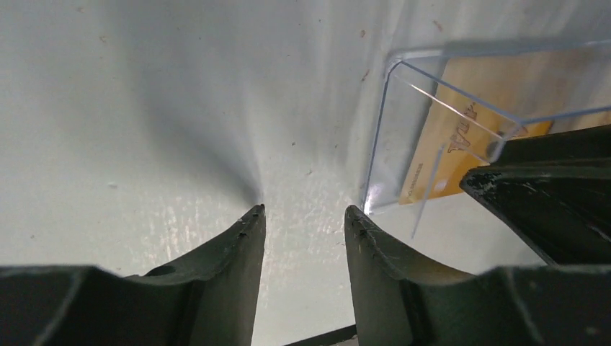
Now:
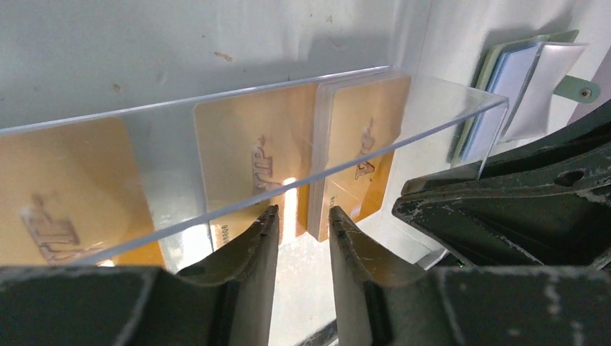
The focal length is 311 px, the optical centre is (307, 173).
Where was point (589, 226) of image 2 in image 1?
out of view
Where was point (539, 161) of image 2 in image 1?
moved
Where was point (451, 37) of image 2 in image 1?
out of view
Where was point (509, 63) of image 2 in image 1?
out of view
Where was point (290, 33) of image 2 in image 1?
[491, 17]
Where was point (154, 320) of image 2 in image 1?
on the gripper
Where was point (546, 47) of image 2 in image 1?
out of view
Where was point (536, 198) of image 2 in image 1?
out of view
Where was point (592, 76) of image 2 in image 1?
out of view
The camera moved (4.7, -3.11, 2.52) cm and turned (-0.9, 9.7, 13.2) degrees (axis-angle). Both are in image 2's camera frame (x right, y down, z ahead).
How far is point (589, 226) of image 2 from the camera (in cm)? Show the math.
In image 1: out of view, so can't triangulate
Depth ≈ 12.5 cm
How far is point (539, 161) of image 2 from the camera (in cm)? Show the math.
In image 1: it moved, so can't triangulate
Depth ≈ 14.3 cm
